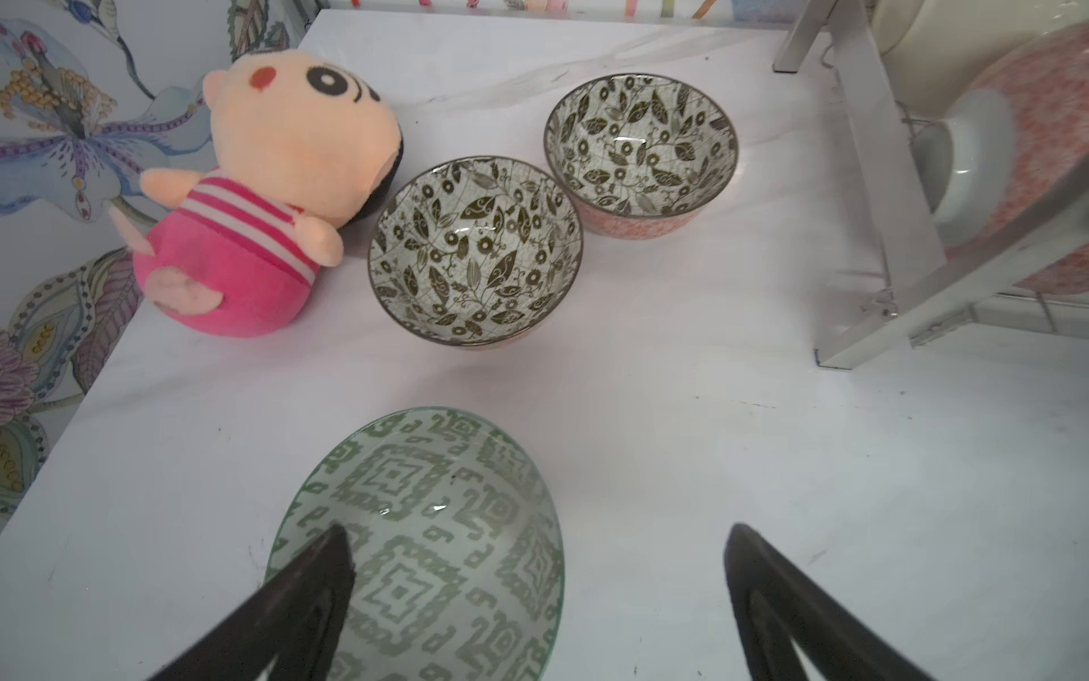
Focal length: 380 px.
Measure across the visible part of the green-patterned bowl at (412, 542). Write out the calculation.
True size ≈ 12.0 cm
Edge pixels: (273, 543), (562, 543)
Apparent size = 562 − 273 = 289 px
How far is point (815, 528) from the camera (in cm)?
19.9
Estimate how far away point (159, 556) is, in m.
0.206
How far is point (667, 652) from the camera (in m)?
0.181
